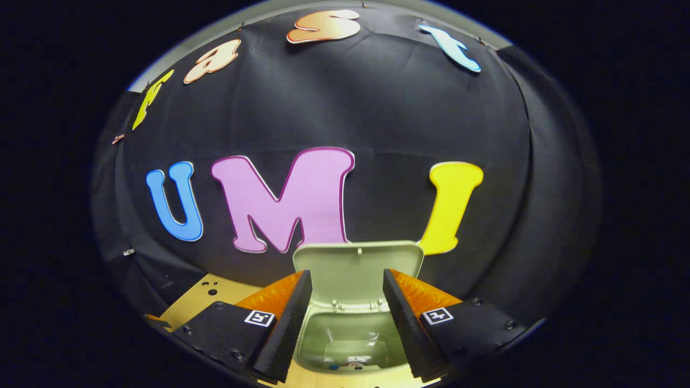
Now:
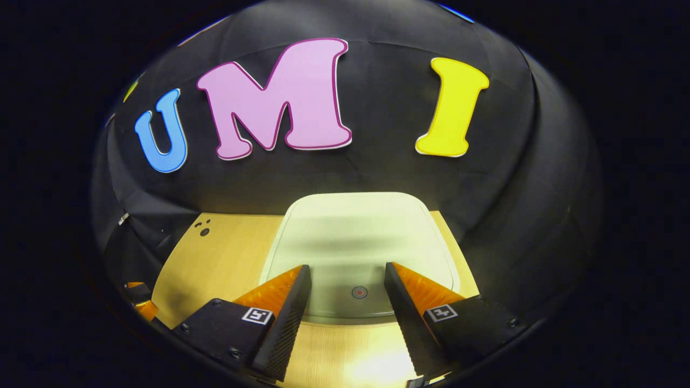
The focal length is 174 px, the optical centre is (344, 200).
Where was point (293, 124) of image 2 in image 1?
[304, 237]
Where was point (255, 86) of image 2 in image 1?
[269, 196]
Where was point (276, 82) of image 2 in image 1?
[289, 195]
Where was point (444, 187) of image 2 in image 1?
[437, 274]
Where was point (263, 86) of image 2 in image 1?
[277, 197]
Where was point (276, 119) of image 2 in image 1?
[289, 231]
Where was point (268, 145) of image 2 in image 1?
[282, 249]
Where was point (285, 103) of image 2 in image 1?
[298, 219]
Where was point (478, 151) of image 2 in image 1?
[468, 237]
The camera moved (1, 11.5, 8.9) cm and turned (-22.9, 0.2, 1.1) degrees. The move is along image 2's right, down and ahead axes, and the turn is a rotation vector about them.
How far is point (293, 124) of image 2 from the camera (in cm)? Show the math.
Match in image 1: (304, 237)
Lens distortion: too large to triangulate
Depth by eye ≈ 32.5 cm
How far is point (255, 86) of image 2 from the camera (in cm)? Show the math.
Match in image 1: (269, 196)
Lens distortion: too large to triangulate
Depth by eye ≈ 24.6 cm
